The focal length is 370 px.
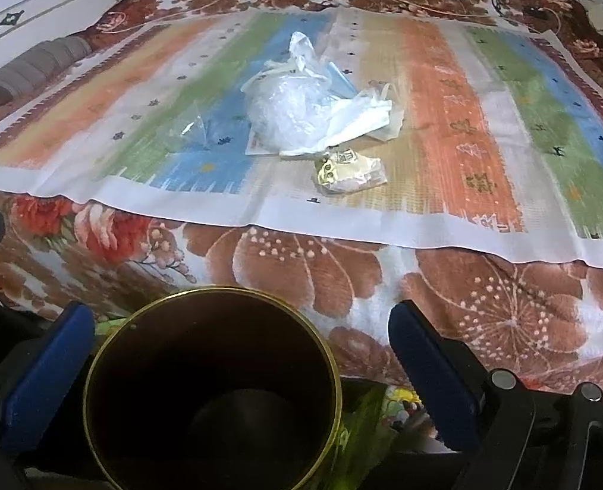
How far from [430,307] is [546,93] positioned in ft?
1.789

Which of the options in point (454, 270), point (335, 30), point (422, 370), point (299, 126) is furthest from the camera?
point (335, 30)

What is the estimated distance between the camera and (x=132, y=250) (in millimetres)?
383

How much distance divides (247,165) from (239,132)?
0.089 metres

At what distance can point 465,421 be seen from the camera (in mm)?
73

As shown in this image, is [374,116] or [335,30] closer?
[374,116]

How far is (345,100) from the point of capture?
1.407ft

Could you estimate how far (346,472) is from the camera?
0.555 m

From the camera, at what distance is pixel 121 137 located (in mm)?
502

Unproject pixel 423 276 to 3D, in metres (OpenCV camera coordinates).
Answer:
(0.113, 0.031, 0.326)

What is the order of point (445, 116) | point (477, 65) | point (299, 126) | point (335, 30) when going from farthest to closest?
point (335, 30) > point (477, 65) > point (445, 116) > point (299, 126)

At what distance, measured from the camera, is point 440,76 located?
0.589 meters

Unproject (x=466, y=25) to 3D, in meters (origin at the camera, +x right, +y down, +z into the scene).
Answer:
(0.500, -0.593, 0.828)

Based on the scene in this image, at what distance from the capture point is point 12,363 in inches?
2.72

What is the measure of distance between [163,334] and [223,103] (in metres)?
0.377

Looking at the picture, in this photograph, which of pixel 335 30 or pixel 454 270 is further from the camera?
pixel 335 30

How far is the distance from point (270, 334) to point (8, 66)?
1.111 m

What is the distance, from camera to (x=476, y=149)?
44.0cm

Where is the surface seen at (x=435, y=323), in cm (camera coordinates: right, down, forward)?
(12.9, 7.6, 32.9)

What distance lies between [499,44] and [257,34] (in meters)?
0.629

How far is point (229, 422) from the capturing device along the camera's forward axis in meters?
0.518

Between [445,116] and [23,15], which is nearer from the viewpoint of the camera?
[445,116]

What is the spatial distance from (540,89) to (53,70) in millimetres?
1237
